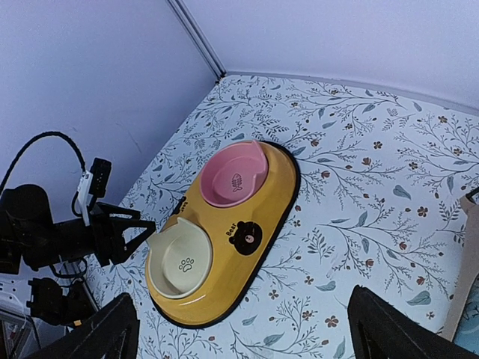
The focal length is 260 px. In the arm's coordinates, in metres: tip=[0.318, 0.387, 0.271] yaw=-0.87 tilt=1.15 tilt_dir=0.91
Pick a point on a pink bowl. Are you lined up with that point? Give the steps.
Pink bowl: pixel (235, 172)
Going straight down, the gripper lands at: (328, 328)
Error right in the picture ≈ -0.118 m
Error up in the picture ≈ 0.281 m
Picture right, in the arm's axes = (cos(yaw), sin(yaw)) = (cos(-0.87), sin(-0.87)) = (0.645, -0.764)
Picture up, in the arm's axes = (-sin(yaw), cos(yaw)) = (0.764, 0.645)
Move = error right × picture right + error up × picture up = -0.118 × (0.645, -0.764) + 0.281 × (0.764, 0.645) = (0.139, 0.271) m
Target = tip + move = (0.318, 0.387) + (0.139, 0.271) = (0.457, 0.658) m
Length of the move = √(0.139² + 0.271²) = 0.305 m
Lined up (within 0.02 m)? 0.305 ≥ 0.02, so no
